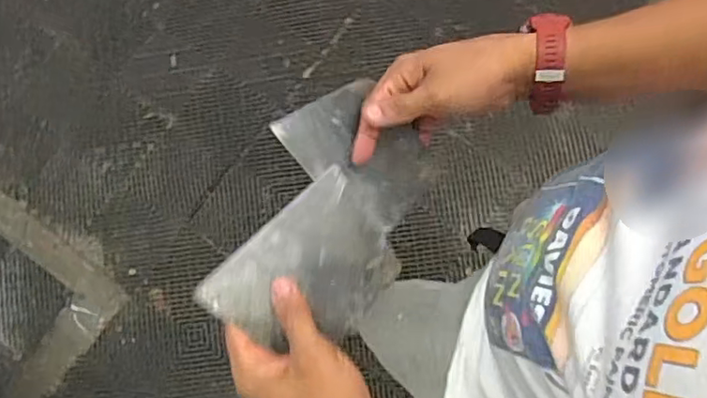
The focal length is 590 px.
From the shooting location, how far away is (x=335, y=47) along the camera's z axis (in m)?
1.59

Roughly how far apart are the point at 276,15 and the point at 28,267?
0.91m

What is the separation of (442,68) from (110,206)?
4.241 feet

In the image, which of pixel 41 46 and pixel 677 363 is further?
pixel 41 46

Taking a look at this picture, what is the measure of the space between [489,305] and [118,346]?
1.24 m

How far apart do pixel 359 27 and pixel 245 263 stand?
4.150 feet

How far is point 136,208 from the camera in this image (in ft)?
5.06

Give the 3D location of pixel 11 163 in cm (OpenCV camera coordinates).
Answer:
(-89.7, -9.2, 155.6)

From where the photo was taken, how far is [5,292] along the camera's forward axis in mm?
1513

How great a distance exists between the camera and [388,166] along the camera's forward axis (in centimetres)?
54.0

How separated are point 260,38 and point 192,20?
203 millimetres

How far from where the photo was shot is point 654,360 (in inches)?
10.24

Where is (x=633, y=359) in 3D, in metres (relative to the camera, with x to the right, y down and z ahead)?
(0.130, 0.075, 0.276)

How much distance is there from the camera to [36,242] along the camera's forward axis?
153.3 centimetres

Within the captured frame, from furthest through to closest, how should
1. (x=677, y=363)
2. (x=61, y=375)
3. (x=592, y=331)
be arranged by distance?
1. (x=61, y=375)
2. (x=592, y=331)
3. (x=677, y=363)

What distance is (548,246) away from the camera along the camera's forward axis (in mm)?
426

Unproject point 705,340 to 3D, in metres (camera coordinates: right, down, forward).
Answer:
(0.142, 0.057, 0.240)

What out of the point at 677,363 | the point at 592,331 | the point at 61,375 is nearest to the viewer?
the point at 677,363

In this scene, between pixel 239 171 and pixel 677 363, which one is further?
pixel 239 171

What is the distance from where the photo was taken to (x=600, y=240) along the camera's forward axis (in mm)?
378

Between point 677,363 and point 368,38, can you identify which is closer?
point 677,363

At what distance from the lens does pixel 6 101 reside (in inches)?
62.07

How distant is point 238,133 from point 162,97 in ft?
0.73
